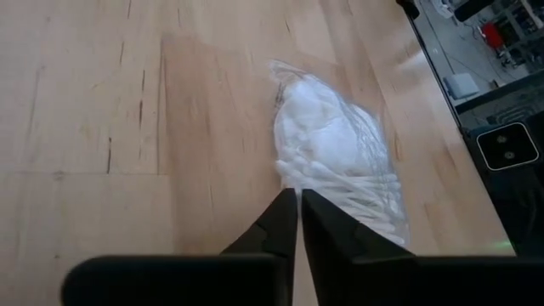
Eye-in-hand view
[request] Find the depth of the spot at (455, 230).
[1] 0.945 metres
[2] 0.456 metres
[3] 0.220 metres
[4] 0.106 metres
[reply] 3
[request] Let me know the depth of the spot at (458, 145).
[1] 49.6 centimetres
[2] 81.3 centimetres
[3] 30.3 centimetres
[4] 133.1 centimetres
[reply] 3
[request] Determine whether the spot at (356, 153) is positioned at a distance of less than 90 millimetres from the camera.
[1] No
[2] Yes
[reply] 1
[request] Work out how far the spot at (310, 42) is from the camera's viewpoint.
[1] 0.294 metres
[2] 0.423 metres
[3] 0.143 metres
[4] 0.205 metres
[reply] 4
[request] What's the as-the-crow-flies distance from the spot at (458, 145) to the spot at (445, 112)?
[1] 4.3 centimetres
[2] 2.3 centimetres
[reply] 1
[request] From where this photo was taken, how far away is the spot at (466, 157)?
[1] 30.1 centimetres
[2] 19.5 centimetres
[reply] 1
